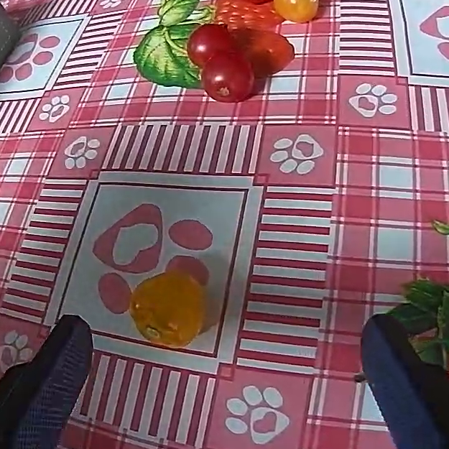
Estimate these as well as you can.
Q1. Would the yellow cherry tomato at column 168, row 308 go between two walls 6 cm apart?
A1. yes

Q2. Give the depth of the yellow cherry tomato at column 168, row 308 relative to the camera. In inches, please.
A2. 5.1 in

